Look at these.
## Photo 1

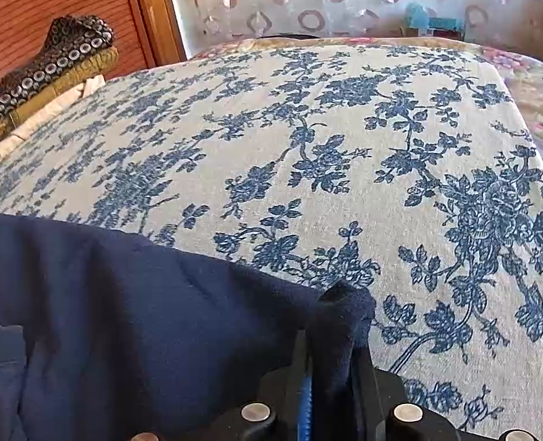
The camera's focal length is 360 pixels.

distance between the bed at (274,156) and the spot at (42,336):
17cm
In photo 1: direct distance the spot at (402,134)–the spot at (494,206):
9cm
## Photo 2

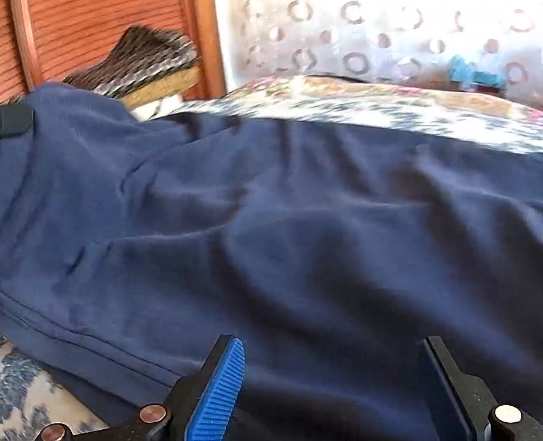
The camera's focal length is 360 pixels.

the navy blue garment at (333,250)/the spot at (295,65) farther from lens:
The spot at (295,65)
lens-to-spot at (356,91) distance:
132cm
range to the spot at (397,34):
179cm
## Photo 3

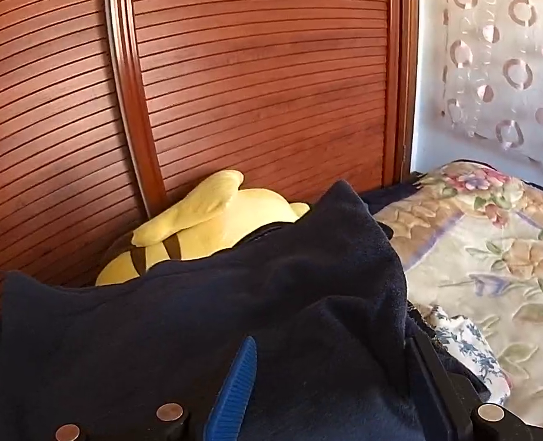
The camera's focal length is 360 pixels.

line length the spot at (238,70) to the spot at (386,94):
50cm
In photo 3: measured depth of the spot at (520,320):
56cm
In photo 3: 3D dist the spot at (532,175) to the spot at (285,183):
132cm
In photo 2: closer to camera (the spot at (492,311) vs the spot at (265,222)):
The spot at (492,311)
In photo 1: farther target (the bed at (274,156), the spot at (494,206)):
The bed at (274,156)
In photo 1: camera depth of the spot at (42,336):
14cm
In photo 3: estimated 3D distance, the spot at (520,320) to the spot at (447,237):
28cm
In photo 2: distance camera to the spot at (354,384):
13cm
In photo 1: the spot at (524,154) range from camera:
19cm
